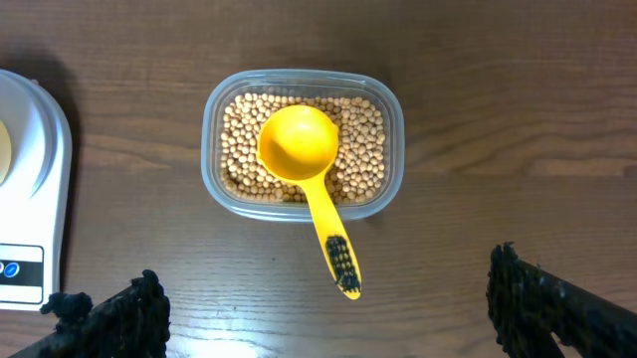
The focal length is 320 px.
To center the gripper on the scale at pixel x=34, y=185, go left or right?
Left

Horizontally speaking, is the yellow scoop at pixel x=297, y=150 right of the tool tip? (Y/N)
N

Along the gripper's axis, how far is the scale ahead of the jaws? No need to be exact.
7 inches

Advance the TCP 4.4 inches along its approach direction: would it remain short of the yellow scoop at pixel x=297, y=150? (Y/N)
Y

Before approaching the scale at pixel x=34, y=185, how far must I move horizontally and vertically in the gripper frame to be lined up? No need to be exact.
10 inches left; 2 inches down

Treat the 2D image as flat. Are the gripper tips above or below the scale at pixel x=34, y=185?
Below

